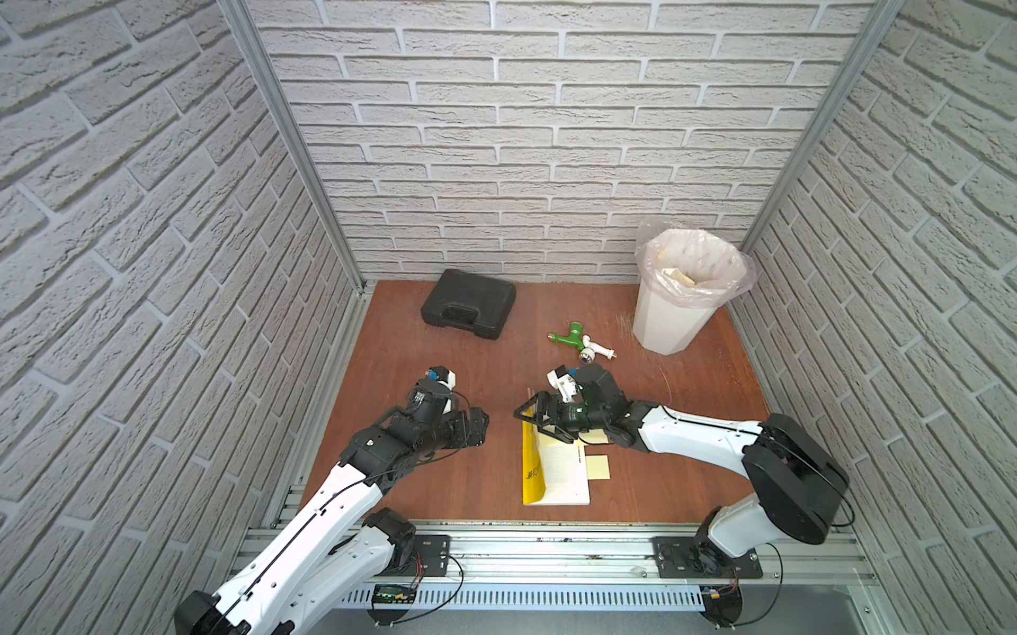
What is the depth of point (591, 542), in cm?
78.5
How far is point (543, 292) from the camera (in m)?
1.215
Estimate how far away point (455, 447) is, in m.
0.672
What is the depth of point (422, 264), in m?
1.205
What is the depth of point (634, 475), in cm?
86.3
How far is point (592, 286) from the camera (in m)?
1.236
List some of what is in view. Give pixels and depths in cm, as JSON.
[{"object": "green white toy faucet", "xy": [588, 348], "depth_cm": 104.2}, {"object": "black plastic tool case", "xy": [474, 302], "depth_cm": 109.5}, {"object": "white trash bin", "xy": [683, 280], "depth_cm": 83.2}, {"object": "pink plastic bin liner", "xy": [715, 281], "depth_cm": 84.0}]
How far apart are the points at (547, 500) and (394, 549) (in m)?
0.317
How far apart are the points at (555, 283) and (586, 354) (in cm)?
32.9
